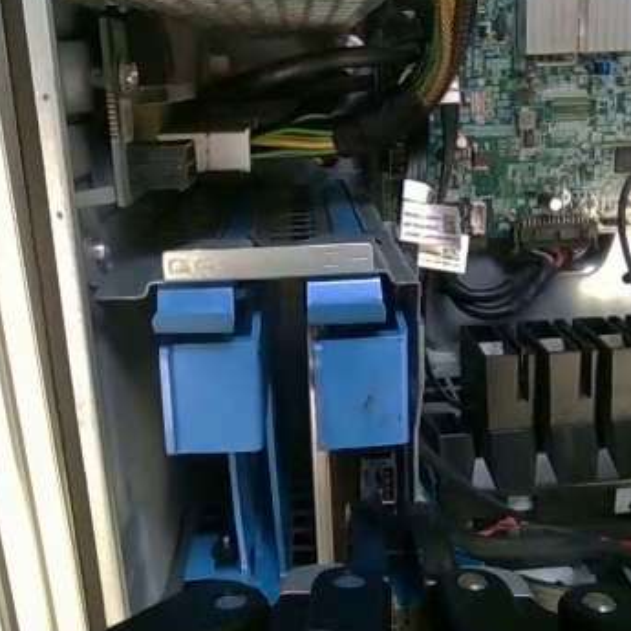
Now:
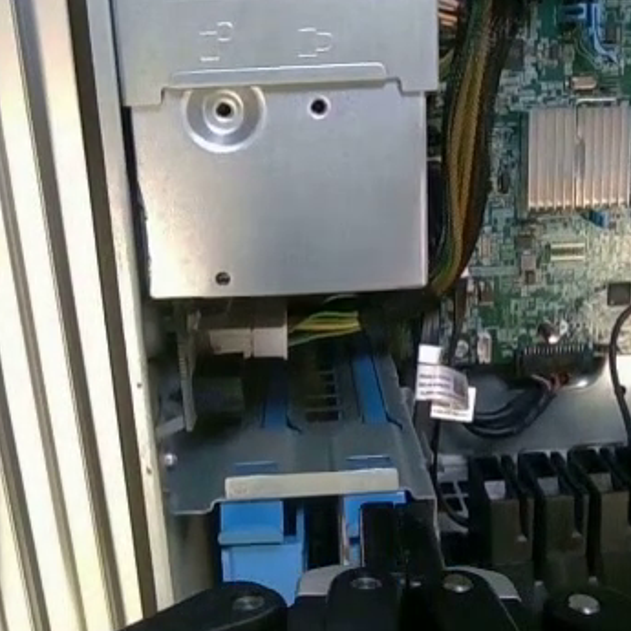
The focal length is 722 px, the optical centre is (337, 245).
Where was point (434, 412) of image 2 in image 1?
[421, 260]
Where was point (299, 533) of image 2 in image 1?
[254, 333]
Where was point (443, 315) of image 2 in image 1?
[431, 157]
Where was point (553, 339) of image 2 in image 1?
[555, 206]
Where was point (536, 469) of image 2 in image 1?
[538, 332]
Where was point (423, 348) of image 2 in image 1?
[409, 184]
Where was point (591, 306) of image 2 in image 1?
[597, 173]
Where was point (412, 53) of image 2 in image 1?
out of view
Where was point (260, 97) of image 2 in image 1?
out of view
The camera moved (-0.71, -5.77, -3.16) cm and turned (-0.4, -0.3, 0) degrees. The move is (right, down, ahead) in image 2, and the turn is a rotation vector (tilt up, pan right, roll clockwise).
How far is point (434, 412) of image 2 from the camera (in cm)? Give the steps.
Match in image 1: (421, 260)
Lens distortion: small
Without the rotation = (421, 260) rotated by (0.4, 0.3, 0) degrees = (425, 255)
Parallax in y = 255 - 412 = -157 px
Pixels from centre = 255 - 245 = 10 px
Depth = (focal length * move down - pixels from centre * move ahead) / parallax = (722 * (-5.77) - 10 * (-3.16)) / (-157) = (-4165.94 - (-31.6)) / (-157) = -4134.34 / (-157) = 26.3 cm
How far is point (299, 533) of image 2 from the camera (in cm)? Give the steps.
Match in image 1: (254, 333)
Lens distortion: small
Without the rotation = (254, 333) rotated by (0.4, 0.3, 0) degrees = (258, 328)
Parallax in y = 328 - 533 = -205 px
Pixels from centre = 328 - 245 = 83 px
Depth = (focal length * move down - pixels from centre * move ahead) / parallax = (722 * (-5.77) - 83 * (-3.16)) / (-205) = (-4165.94 - (-262.28)) / (-205) = -3903.66 / (-205) = 19.0 cm
